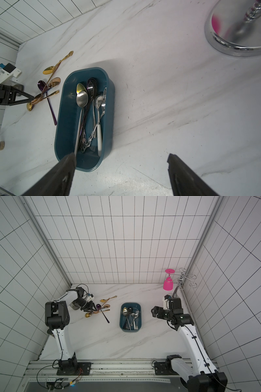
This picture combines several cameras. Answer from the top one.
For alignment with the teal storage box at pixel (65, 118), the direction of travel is left.
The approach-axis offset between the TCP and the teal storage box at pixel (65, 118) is 212 millimetres.
